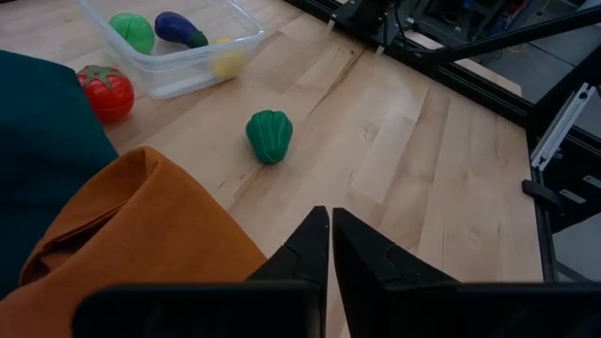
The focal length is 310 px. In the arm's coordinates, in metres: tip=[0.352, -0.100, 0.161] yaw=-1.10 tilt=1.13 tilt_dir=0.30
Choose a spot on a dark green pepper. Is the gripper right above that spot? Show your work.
Dark green pepper: pixel (269, 134)
Where the gripper would land: below the picture
Offset right in the picture ~ -0.006 m
Offset up in the picture ~ 0.180 m
Picture right, in the arm's axes = (cos(yaw), sin(yaw)) = (cos(-1.10), sin(-1.10)) = (0.454, -0.891)
Picture up, in the arm's axes = (-sin(yaw), cos(yaw)) = (0.891, 0.454)
Move = offset right * picture right + offset up * picture up = -0.006 * (0.454, -0.891) + 0.180 * (0.891, 0.454) = (0.158, 0.087) m
Goal = tip + move = (0.352, -0.100) + (0.158, 0.087) = (0.510, -0.013) m
Length of the move = sqrt(0.158**2 + 0.087**2) = 0.180 m
Lined up (within 0.02 m)? 0.180 >= 0.02, so no
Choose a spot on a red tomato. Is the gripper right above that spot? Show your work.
Red tomato: pixel (105, 92)
Where the gripper would land: below the picture
Offset right in the picture ~ -0.159 m
Offset up in the picture ~ 0.179 m
Picture right, in the arm's axes = (cos(yaw), sin(yaw)) = (cos(-1.10), sin(-1.10)) = (0.454, -0.891)
Picture up, in the arm's axes = (-sin(yaw), cos(yaw)) = (0.891, 0.454)
Move = offset right * picture right + offset up * picture up = -0.159 * (0.454, -0.891) + 0.179 * (0.891, 0.454) = (0.087, 0.223) m
Goal = tip + move = (0.352, -0.100) + (0.087, 0.223) = (0.439, 0.123) m
Length of the move = sqrt(0.087**2 + 0.223**2) = 0.239 m
Lined up (within 0.02 m)? 0.239 >= 0.02, so no
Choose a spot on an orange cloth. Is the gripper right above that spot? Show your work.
Orange cloth: pixel (140, 234)
Where the gripper would land: below the picture
Offset right in the picture ~ -0.077 m
Offset up in the picture ~ 0.029 m
Picture right, in the arm's axes = (cos(yaw), sin(yaw)) = (cos(-1.10), sin(-1.10)) = (0.454, -0.891)
Picture up, in the arm's axes = (-sin(yaw), cos(yaw)) = (0.891, 0.454)
Move = offset right * picture right + offset up * picture up = -0.077 * (0.454, -0.891) + 0.029 * (0.891, 0.454) = (-0.009, 0.082) m
Goal = tip + move = (0.352, -0.100) + (-0.009, 0.082) = (0.343, -0.018) m
Length of the move = sqrt((-0.009)**2 + 0.082**2) = 0.082 m
Lined up (within 0.02 m)? 0.082 >= 0.02, so no
